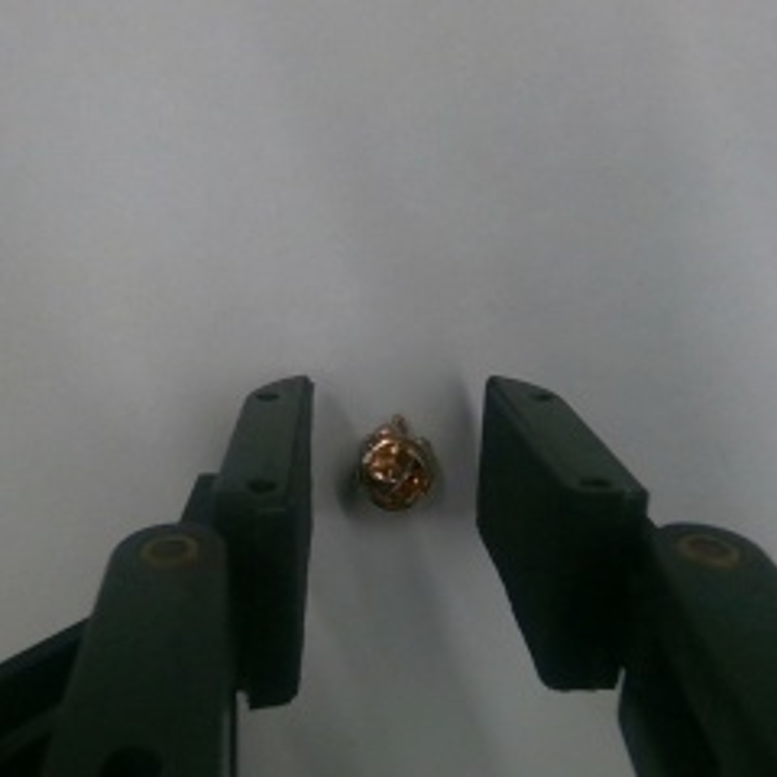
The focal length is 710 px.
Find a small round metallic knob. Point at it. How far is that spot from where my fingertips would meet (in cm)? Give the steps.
Where the fingertips would meet: pixel (378, 442), depth ≈ 11.2 cm
Small round metallic knob: pixel (396, 471), depth ≈ 10.9 cm
Forward = object depth − fingertip depth = 10.9 − 11.2 = -0.3 cm
Right of the fingertips ≈ 0.3 cm
Down from the fingertips ≈ 0.4 cm
Distance = √(forward² + right² + down²) = √((-0.3)² + 0.3² + 0.4²) = 0.6 cm
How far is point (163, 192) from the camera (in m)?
0.11
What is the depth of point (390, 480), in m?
0.11
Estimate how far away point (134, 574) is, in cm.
6.2
